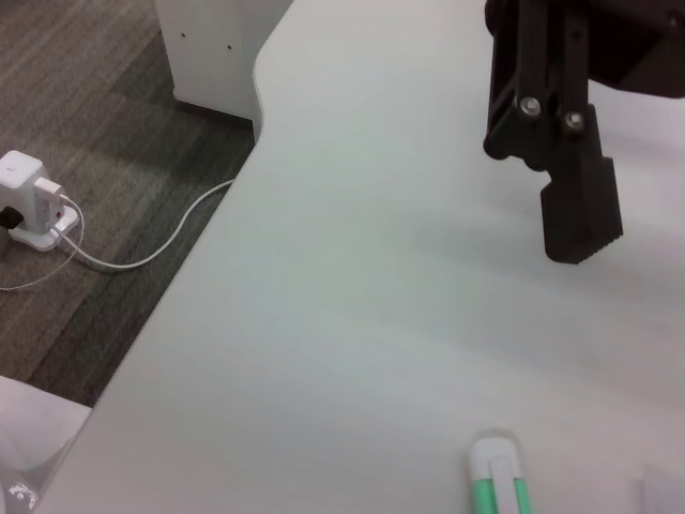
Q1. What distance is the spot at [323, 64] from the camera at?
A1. 0.312 m

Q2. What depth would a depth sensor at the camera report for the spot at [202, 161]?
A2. 1.264 m

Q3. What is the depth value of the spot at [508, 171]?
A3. 0.274 m

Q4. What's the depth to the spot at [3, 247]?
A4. 1.139 m

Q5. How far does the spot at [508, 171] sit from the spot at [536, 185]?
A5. 0.013 m

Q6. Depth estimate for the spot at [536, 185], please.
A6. 0.269 m

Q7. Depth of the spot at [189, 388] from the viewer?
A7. 0.207 m

